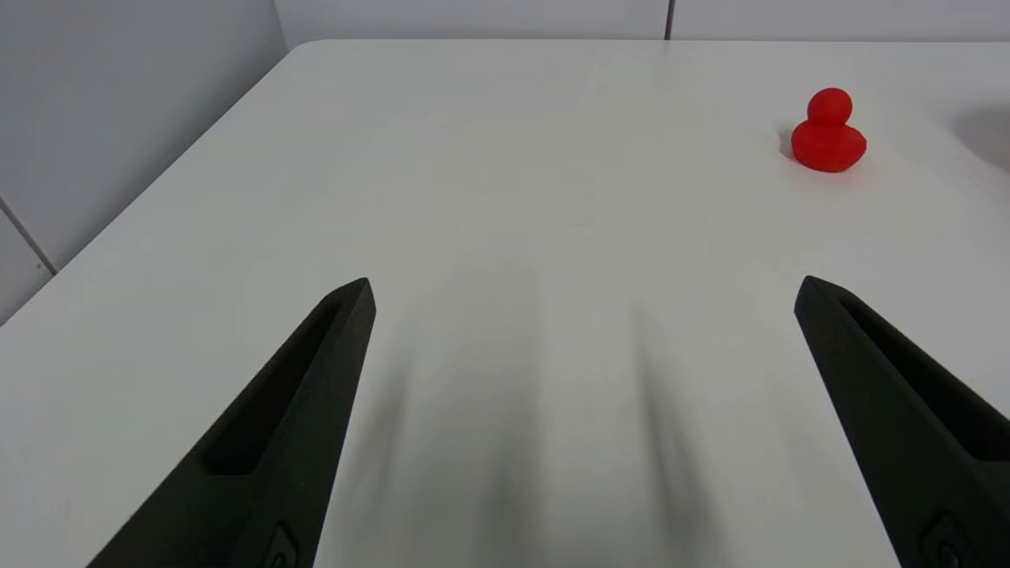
Input: What width must the gripper clear to close on the duck (m)? Just the number.
Output: 0.043
Input: From where this photo was taken, how far away is the duck (m)? Just the number.
Output: 0.358
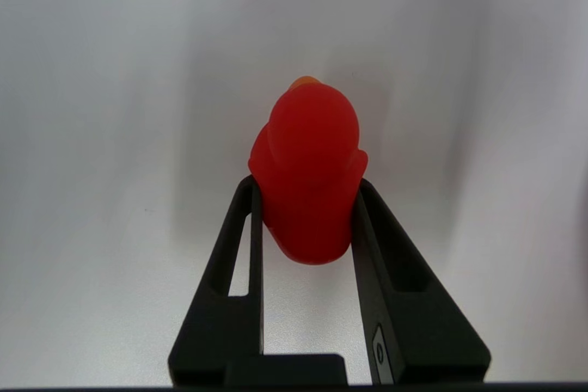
Input: From where this photo was taken, how far away is the duck (m)? Just the number.
Output: 0.095
